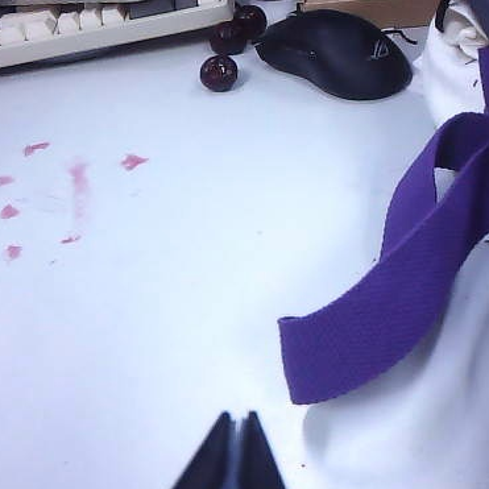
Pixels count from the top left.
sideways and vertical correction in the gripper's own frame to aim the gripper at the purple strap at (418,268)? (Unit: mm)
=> 52 mm right, 59 mm down
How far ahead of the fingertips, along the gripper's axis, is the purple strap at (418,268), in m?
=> 0.111 m
